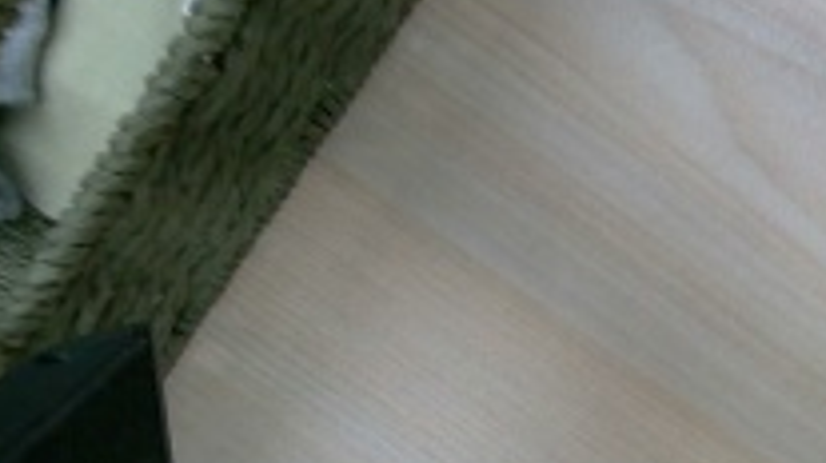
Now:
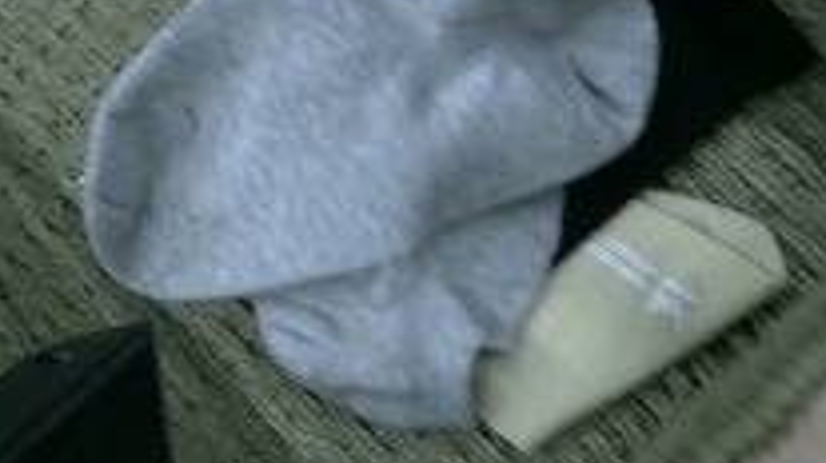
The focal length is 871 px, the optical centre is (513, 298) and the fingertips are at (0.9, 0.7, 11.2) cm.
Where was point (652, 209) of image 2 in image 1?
out of view
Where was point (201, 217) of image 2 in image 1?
out of view
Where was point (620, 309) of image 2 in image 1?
[153, 22]
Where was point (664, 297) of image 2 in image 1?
out of view
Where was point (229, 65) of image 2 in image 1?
out of view
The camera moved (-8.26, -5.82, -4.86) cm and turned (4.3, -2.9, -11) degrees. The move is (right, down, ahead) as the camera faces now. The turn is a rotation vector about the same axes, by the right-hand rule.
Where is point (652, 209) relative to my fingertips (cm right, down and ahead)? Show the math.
In image 1: out of view, so can't triangulate
Estimated depth ≈ 23.7 cm
Right of the camera = (x − centre x) × depth / focal length = (652 − 513) × 23.7 / 871 = 3.8 cm
Down from the camera = (y − centre y) × depth / focal length = (209 − 298) × 23.7 / 871 = -2.4 cm
Offset = (right, down, depth) − fingertips = (3.8, -2.4, 23.7) − (0.9, 0.7, 11.2) = (2.9, -3.1, 12.5) cm
Is that point where the fingertips would close? no
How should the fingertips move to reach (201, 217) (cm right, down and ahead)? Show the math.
In image 1: out of view, so can't triangulate
Estimated depth ≈ 22.4 cm
Right of the camera = (x − centre x) × depth / focal length = (201 − 513) × 22.4 / 871 = -8.0 cm
Down from the camera = (y − centre y) × depth / focal length = (217 − 298) × 22.4 / 871 = -2.1 cm
Offset = (right, down, depth) − fingertips = (-8.0, -2.1, 22.4) − (0.9, 0.7, 11.2) = (-8.9, -2.8, 11.2) cm
Is that point where the fingertips would close? no
